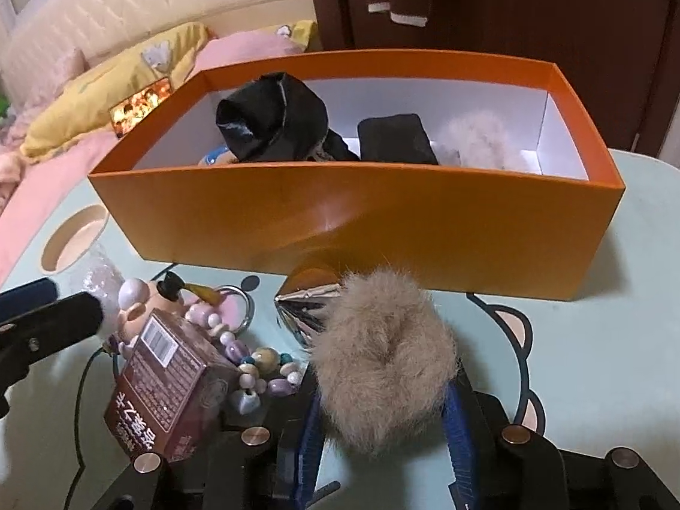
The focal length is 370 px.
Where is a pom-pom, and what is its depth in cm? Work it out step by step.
Pixel: (384, 373)
Opposite edges: (317, 377), (455, 342)
Size in the image = √((455 - 317)² + (377 - 342)²) = 142 px
True size ≈ 4.2 cm
Depth = focal length × true size / size in the image = 370 × 4.2 / 142 = 10.9 cm
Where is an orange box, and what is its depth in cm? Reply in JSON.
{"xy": [360, 223], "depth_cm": 13.7}
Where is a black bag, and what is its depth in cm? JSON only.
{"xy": [277, 121], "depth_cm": 15.6}
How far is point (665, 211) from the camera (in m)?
0.19
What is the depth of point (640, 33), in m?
0.48
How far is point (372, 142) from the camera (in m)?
0.20
